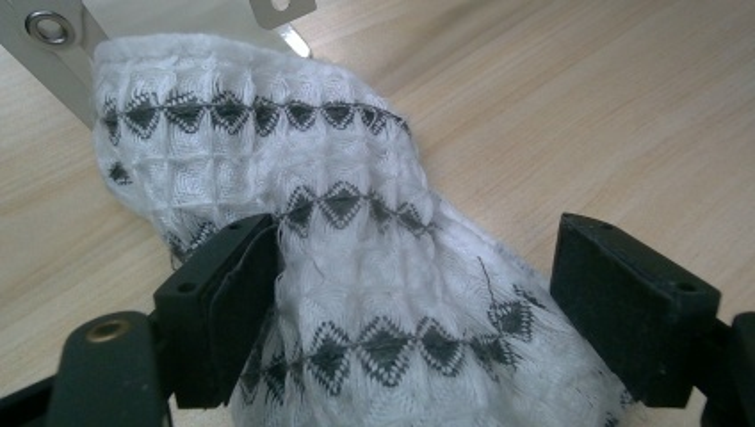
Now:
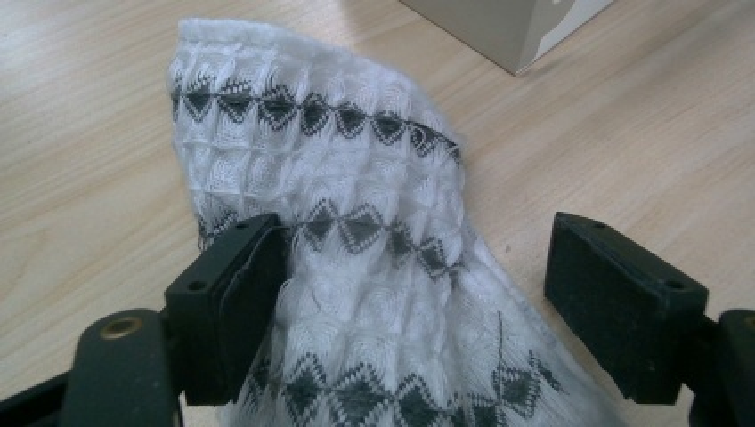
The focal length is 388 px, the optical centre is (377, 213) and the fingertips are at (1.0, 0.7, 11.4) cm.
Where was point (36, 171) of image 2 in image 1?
out of view
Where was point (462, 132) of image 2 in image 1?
[400, 109]
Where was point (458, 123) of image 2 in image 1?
[395, 100]
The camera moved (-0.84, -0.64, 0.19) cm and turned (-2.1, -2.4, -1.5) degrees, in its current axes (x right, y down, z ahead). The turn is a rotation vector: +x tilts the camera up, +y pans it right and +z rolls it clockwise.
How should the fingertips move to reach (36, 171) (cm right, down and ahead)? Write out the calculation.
Same point in image 1: out of view, so can't triangulate
Estimated depth ≈ 14.4 cm
Right of the camera ≈ -12.8 cm
Down from the camera ≈ -1.6 cm
Offset = (right, down, depth) - fingertips = (-12.8, -1.6, 14.4) - (1.0, 0.7, 11.4) = (-13.8, -2.3, 3.0) cm
Would the fingertips close on that exact spot? no
